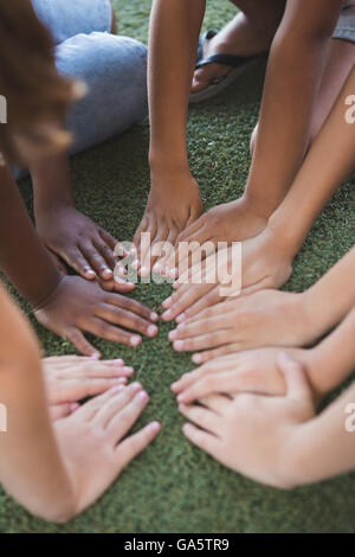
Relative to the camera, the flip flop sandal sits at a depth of 1.27 meters.
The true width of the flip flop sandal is 0.09 meters.
